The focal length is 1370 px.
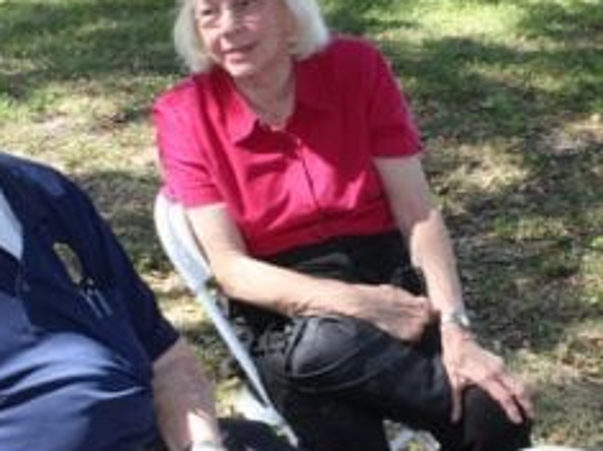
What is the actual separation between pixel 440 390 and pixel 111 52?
5.97 m

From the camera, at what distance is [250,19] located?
3.49m

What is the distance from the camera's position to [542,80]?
7870 millimetres

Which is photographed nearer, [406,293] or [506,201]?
[406,293]

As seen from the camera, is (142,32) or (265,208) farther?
(142,32)

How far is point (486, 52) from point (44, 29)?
10.2 feet

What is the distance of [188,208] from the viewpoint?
354 centimetres

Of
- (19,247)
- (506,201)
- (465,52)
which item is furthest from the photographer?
(465,52)

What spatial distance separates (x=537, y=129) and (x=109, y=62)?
2.87 m

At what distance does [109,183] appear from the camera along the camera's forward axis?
264 inches

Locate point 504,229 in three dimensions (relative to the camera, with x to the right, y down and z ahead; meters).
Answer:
(0.88, 0.02, 5.97)

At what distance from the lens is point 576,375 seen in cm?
475

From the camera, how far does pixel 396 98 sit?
3665mm

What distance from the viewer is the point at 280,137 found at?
11.8 feet

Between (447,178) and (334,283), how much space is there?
10.6ft

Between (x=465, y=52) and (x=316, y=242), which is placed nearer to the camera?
(x=316, y=242)

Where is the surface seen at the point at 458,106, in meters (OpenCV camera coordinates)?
(0.86, -0.65, 7.53)

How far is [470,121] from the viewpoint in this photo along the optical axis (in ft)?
23.9

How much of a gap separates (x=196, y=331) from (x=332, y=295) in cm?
191

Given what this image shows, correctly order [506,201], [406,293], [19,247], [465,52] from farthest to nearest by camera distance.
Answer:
[465,52], [506,201], [406,293], [19,247]

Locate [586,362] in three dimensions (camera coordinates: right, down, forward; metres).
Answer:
(1.01, 0.49, 4.84)

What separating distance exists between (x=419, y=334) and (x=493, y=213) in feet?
9.33

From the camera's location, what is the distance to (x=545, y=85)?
7785mm
